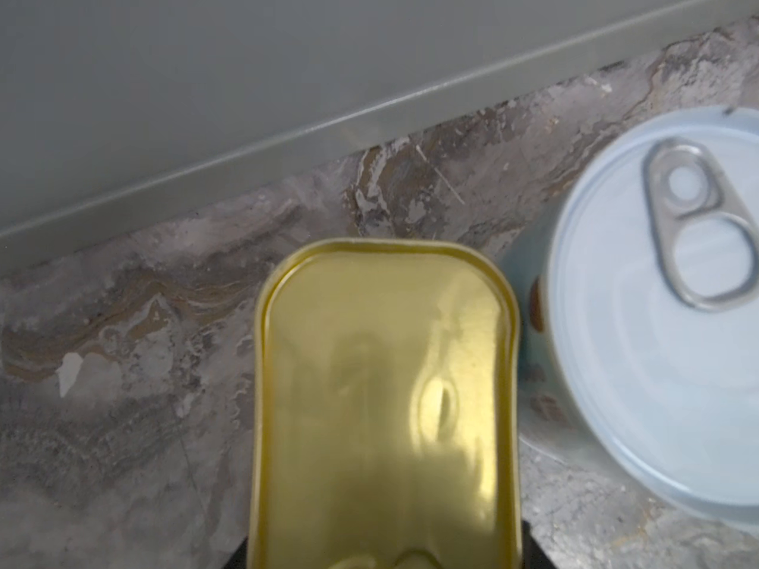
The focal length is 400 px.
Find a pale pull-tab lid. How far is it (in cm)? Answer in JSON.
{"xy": [692, 194], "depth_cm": 8.0}
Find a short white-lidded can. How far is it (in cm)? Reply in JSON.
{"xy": [731, 357], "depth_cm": 7.5}
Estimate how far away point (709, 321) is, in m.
0.076
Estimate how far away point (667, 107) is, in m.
0.150
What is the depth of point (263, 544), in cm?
7.7
